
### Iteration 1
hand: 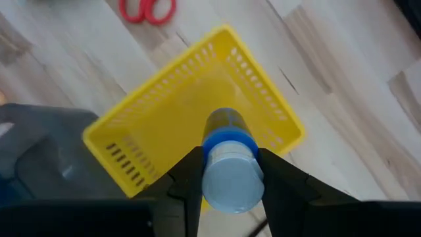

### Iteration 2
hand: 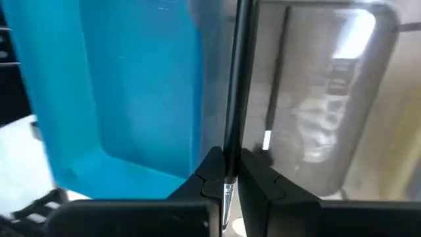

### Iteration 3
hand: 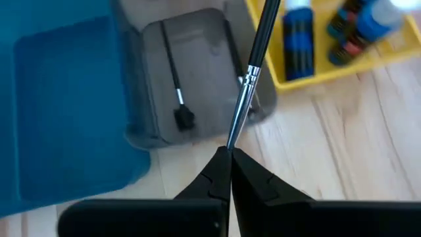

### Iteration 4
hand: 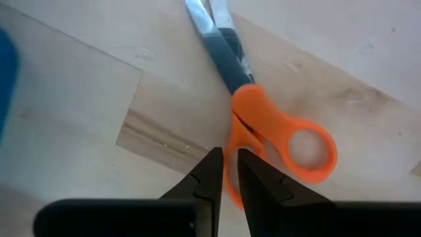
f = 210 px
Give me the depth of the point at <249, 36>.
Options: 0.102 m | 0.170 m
0.102 m
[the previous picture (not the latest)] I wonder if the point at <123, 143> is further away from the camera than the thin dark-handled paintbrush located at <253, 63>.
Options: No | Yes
Yes
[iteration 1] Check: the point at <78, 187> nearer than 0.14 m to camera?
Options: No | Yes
No
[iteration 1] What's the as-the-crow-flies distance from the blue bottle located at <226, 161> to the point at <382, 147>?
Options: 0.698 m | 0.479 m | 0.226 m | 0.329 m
0.226 m
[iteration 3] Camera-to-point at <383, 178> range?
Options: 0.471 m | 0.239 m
0.239 m
